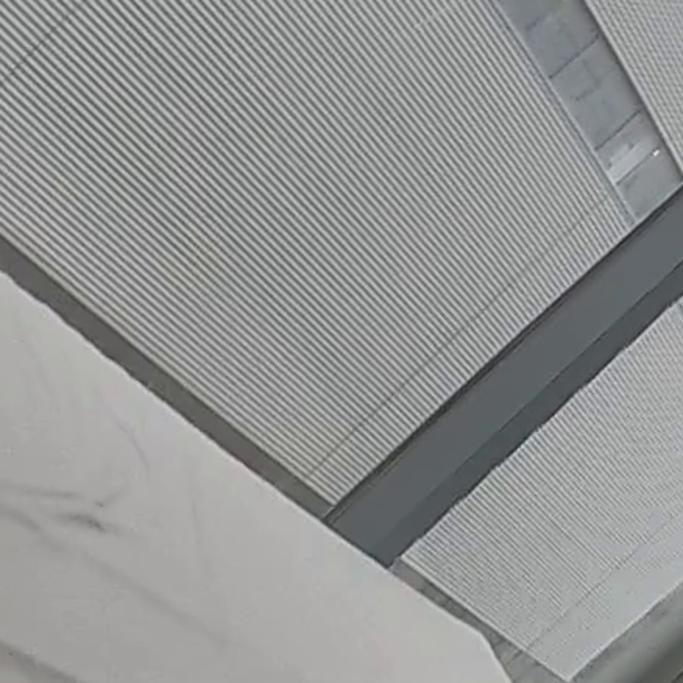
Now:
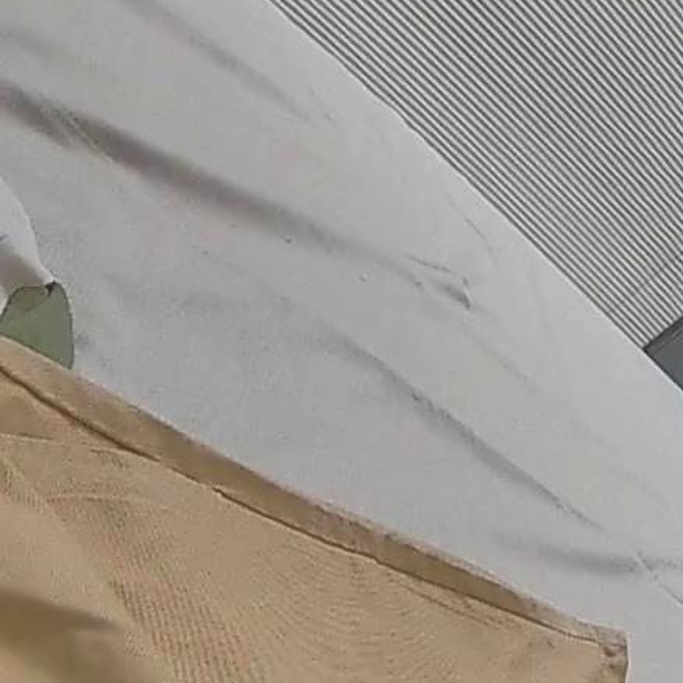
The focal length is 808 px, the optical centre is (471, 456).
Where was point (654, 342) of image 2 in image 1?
[340, 505]
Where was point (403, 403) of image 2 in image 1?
[2, 664]
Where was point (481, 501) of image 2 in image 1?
out of view
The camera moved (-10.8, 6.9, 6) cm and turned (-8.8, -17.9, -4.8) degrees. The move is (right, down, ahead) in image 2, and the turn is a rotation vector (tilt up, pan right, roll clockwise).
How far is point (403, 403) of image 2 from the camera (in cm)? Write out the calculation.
In image 1: (2, 664)
Lens distortion: too large to triangulate
Estimated depth: about 49.7 cm
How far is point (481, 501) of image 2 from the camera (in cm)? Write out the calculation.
In image 1: out of view, so can't triangulate
Estimated depth: about 49.6 cm
